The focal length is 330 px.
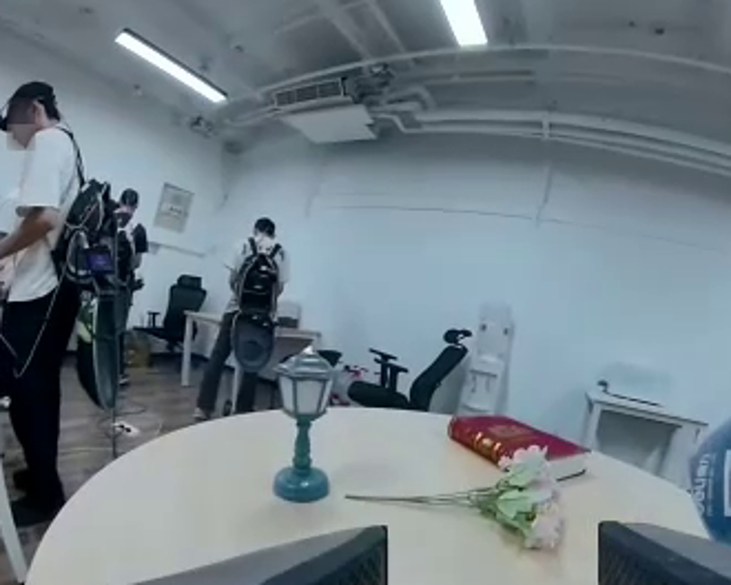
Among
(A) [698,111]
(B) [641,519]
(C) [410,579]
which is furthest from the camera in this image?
(A) [698,111]

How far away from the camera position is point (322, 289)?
393.7 centimetres

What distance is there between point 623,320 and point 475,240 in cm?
153.7

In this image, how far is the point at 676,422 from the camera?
1496 millimetres

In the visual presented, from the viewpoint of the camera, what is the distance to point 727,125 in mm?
1796

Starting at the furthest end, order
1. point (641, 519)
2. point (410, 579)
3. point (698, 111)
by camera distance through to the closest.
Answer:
point (698, 111) → point (641, 519) → point (410, 579)

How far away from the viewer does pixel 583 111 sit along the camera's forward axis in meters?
2.56

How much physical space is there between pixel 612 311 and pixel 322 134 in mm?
3595

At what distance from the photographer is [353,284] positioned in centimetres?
371.4

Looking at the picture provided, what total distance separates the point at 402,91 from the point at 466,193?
115.8 cm

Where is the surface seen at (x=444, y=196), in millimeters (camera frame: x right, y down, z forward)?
(736, -982, 3362)

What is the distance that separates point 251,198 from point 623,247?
4.64 m

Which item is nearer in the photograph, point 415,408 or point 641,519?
point 641,519

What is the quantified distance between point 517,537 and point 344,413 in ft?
1.84

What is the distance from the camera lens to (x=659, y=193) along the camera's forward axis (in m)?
2.24

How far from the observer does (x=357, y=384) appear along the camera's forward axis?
256.5 centimetres

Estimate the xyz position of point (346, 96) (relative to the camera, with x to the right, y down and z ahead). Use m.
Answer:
(-0.269, -1.861, 3.256)

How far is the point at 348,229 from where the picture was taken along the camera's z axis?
3.91m

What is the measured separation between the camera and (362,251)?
3744mm

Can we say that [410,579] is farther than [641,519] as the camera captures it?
No

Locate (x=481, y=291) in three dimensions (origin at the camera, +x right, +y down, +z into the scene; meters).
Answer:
(1.022, -0.033, 2.929)

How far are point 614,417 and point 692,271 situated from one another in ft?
4.82
